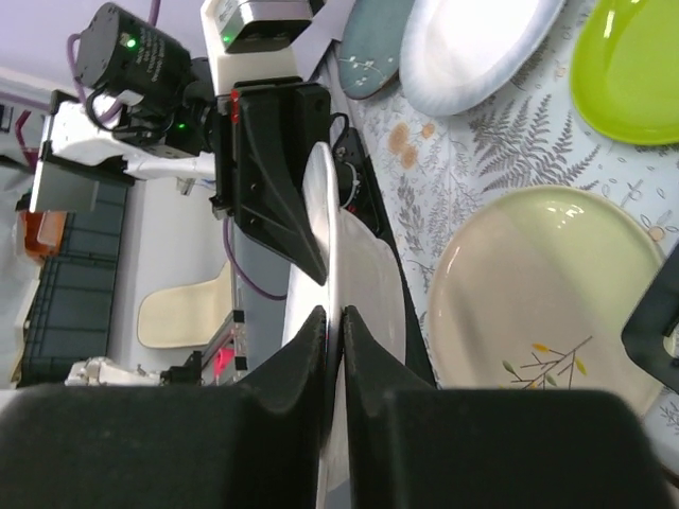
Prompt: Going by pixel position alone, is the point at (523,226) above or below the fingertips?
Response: Above

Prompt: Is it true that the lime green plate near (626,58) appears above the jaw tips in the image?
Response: Yes

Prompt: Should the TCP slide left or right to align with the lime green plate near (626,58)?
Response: Right

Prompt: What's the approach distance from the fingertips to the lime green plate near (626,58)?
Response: ~22.2 cm

